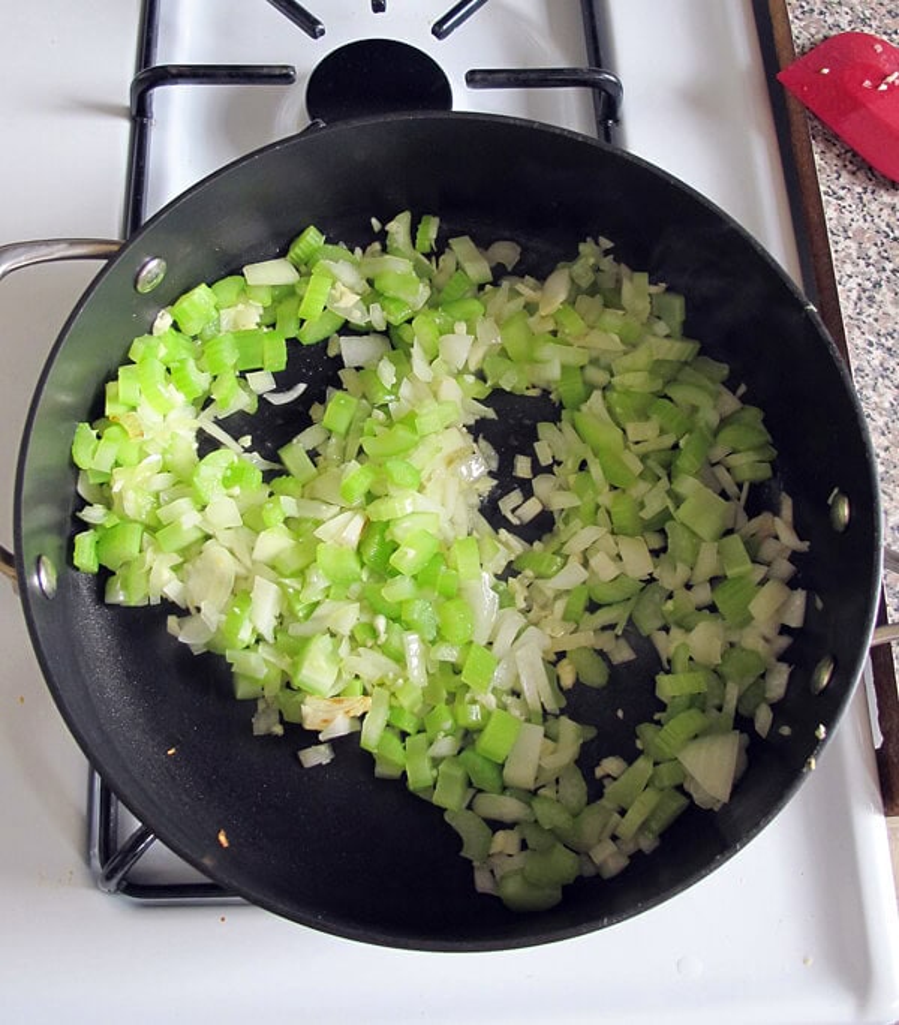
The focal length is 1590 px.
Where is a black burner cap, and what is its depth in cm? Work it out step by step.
Pixel: (376, 81)
Opposite edges: (306, 87), (445, 77)
Apparent size = sqrt((445 - 306)^2 + (87 - 77)^2) = 139 px
True size: about 6.0 cm
Distance from the camera = focal length * true size / apparent size = 1590 * 6.0 / 139 = 68.6 cm
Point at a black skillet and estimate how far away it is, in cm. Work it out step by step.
Pixel: (339, 803)
Opposite edges: (183, 851), (692, 192)
Apparent size = sqrt((692 - 183)^2 + (851 - 192)^2) = 833 px
True size: about 34.4 cm
Distance from the camera = focal length * true size / apparent size = 1590 * 34.4 / 833 = 65.7 cm
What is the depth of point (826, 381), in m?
0.649
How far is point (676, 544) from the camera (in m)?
0.683
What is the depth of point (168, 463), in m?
0.682
